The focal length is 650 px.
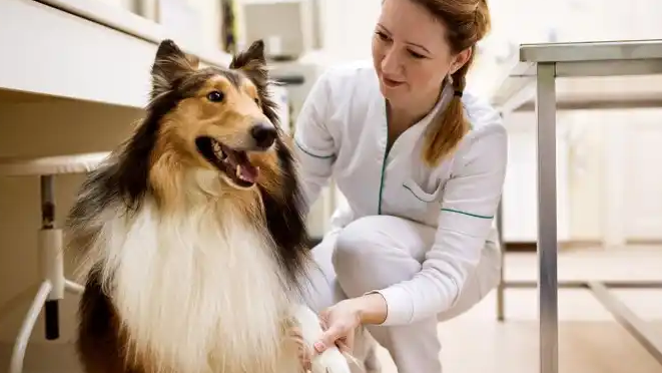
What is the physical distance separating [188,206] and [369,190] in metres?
0.58

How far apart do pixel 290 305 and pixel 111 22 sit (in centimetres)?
75

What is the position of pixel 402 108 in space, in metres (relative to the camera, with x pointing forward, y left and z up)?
(1.44, -0.16, 0.17)

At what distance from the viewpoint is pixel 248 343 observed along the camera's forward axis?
1.02 meters

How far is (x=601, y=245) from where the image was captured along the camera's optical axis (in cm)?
440

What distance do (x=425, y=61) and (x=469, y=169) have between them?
257mm

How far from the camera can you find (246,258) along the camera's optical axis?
3.38 feet

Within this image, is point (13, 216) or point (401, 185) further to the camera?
point (13, 216)

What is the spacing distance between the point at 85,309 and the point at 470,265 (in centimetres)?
74

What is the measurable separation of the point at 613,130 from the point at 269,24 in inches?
97.5

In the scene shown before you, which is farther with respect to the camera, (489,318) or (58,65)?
(489,318)

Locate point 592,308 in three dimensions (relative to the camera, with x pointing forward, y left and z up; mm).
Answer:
(2584, -1046, -487)

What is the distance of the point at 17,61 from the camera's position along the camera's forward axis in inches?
41.9

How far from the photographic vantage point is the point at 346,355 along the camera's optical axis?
111 centimetres

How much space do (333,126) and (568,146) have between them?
3.23 meters

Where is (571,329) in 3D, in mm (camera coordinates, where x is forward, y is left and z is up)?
(2278, -847, -503)

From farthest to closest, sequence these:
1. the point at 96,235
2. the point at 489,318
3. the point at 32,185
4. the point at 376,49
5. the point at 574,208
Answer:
1. the point at 574,208
2. the point at 489,318
3. the point at 32,185
4. the point at 376,49
5. the point at 96,235

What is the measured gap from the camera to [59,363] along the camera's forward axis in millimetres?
1829

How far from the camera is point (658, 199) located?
443 cm

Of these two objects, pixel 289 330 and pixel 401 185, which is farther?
pixel 401 185

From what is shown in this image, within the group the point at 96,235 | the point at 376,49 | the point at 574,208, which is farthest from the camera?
the point at 574,208

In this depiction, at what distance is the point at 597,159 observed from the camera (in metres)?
4.36

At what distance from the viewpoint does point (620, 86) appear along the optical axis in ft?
5.31
